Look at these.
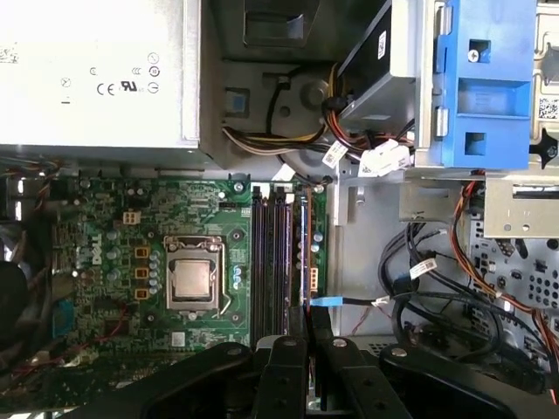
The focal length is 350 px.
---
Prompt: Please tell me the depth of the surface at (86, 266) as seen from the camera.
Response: 303 mm

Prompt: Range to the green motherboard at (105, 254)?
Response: 303 mm

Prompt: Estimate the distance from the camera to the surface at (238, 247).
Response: 313 mm

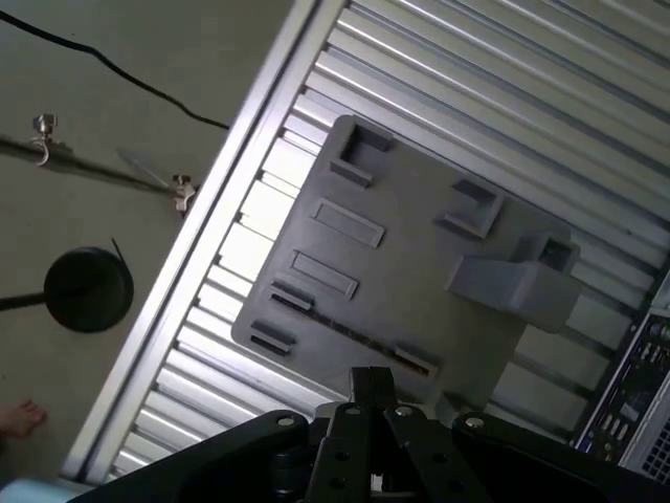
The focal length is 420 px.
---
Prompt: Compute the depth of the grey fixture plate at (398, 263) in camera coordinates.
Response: 336 mm

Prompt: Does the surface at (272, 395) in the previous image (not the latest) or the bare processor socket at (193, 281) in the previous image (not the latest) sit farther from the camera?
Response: the bare processor socket at (193, 281) in the previous image (not the latest)

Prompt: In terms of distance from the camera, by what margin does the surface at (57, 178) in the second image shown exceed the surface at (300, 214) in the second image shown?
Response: 794 mm

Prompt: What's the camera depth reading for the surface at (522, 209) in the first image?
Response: 176 mm

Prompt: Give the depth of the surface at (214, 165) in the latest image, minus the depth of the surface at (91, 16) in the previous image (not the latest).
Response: 184 mm

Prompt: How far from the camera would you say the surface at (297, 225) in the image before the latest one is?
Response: 311 mm

